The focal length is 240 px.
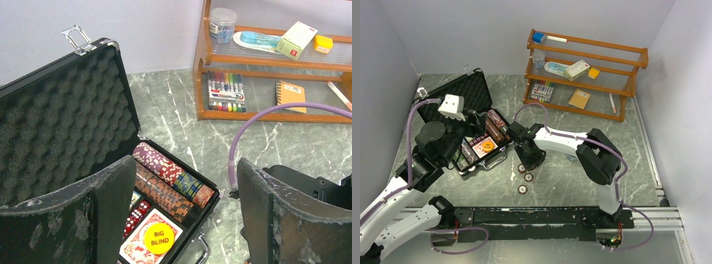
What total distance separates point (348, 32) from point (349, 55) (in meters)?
0.278

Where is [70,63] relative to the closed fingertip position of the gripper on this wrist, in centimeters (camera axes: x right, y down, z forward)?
(-14.8, -11.1, 18.1)

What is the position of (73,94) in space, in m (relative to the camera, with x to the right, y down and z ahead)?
(-0.150, -0.055, 0.362)

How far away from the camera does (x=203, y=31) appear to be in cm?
52.5

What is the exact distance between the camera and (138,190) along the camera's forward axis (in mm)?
448

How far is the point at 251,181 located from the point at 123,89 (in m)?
0.359

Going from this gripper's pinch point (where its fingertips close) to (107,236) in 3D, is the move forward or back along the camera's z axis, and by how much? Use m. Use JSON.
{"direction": "back", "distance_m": 0.046}

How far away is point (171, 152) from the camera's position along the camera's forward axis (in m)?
0.533

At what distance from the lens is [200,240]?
1.323ft

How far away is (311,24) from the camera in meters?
0.698

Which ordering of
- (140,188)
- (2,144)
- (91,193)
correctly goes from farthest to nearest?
1. (140,188)
2. (2,144)
3. (91,193)

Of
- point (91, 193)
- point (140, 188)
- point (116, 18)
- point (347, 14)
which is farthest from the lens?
point (347, 14)

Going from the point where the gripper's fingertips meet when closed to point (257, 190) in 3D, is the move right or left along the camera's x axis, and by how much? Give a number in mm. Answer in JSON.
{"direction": "right", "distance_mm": 28}

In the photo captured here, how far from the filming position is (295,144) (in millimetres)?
568

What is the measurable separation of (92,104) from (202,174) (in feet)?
0.849

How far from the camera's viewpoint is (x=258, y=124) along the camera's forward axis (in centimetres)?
60.2

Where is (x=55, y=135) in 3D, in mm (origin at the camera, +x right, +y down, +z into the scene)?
(-178, 6, 367)

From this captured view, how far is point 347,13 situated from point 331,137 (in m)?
0.415

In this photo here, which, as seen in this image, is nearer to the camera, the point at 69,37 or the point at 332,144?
the point at 69,37

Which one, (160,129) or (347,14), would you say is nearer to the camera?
(160,129)

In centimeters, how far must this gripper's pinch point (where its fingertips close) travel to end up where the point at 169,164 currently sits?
31.5

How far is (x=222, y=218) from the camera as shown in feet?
1.475

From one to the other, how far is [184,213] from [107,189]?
327 mm

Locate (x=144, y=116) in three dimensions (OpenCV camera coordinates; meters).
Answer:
(-0.076, -0.037, 0.591)

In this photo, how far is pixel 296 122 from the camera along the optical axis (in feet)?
2.010

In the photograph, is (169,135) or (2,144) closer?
(2,144)

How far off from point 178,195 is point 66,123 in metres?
0.219
